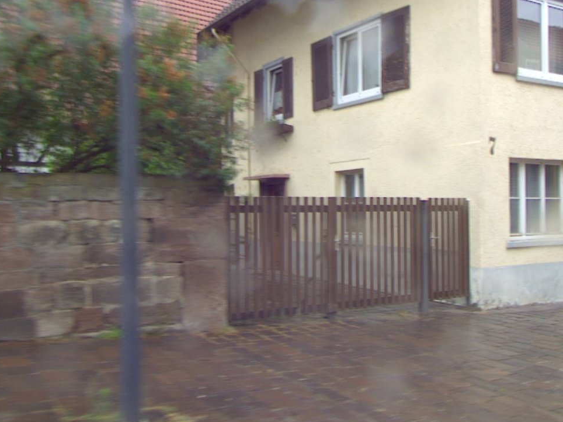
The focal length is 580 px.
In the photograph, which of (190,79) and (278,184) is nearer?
(190,79)

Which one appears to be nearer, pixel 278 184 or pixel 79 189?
pixel 79 189

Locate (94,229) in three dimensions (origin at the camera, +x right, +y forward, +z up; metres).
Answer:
(-2.07, 6.36, -0.20)

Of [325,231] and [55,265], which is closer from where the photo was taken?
[55,265]

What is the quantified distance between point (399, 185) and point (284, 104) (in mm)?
4353

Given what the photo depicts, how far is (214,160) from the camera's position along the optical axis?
22.8 feet

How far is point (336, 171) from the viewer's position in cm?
1279

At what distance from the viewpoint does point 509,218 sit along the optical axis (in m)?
10.9

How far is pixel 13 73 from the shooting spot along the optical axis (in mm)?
6323

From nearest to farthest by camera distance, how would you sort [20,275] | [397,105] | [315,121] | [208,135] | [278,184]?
[20,275]
[208,135]
[397,105]
[315,121]
[278,184]

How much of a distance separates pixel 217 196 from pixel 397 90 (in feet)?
17.7

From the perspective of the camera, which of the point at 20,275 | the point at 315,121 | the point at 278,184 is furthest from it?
the point at 278,184

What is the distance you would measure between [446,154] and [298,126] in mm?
4499

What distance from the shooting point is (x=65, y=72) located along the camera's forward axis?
6198mm

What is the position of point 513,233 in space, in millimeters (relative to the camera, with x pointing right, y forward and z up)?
(4164, 10355, -391)

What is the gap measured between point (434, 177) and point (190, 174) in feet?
16.9

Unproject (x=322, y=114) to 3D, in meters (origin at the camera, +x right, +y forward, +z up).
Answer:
(0.93, 12.88, 2.08)

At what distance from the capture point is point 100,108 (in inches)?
235

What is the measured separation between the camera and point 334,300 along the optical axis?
8.40m

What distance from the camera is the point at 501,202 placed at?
32.6 feet

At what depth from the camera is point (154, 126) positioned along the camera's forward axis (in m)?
7.08

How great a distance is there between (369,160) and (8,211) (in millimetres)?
7445

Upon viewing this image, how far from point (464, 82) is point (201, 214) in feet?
17.6
